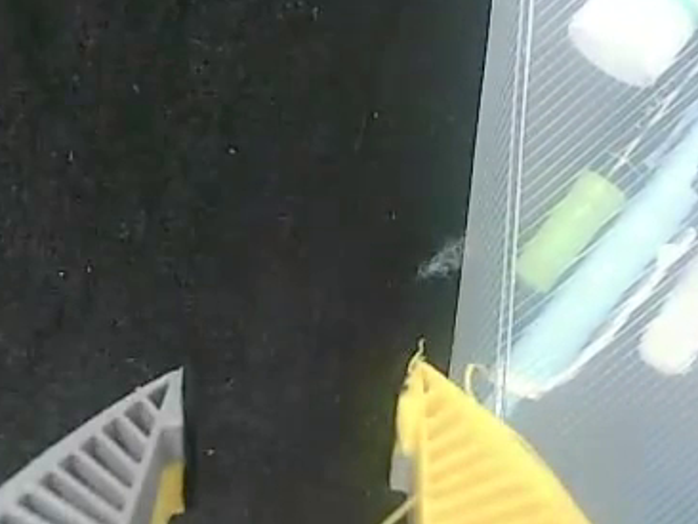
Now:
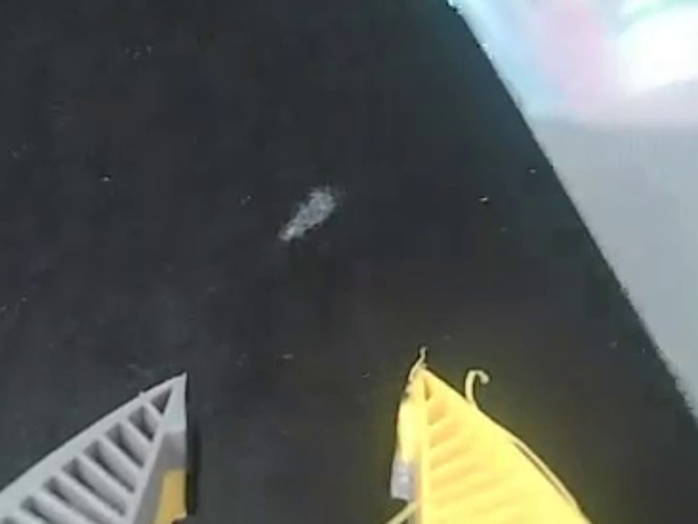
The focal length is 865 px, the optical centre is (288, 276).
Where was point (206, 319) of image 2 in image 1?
[307, 334]
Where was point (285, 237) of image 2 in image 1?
[429, 262]
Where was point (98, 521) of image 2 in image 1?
on the gripper
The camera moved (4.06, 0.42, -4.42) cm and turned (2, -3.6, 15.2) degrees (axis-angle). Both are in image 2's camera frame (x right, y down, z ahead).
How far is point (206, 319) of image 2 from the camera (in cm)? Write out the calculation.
Match in image 1: (307, 334)
Lens distortion: small
Corrected for the turn = (307, 334) rotated by (-2, 3.6, -15.2) degrees = (380, 350)
Disparity in x = 380 - 206 = 174 px
Pixels from centre = 380 - 288 = 92 px
Depth = (focal length × move right - pixels from centre × move ahead) / disparity = (865 × 4.06 - 92 × (-4.42)) / 174 = (3511.9 - (-406.64)) / 174 = 3918.54 / 174 = 22.5 cm
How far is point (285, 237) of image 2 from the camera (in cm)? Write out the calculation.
Match in image 1: (429, 262)
Lens distortion: small
Corrected for the turn = (429, 262) rotated by (-2, 3.6, -15.2) degrees = (480, 248)
Disparity in x = 480 - 285 = 195 px
Pixels from centre = 480 - 288 = 192 px
Depth = (focal length × move right - pixels from centre × move ahead) / disparity = (865 × 4.06 - 192 × (-4.42)) / 195 = (3511.9 - (-848.64)) / 195 = 4360.54 / 195 = 22.4 cm
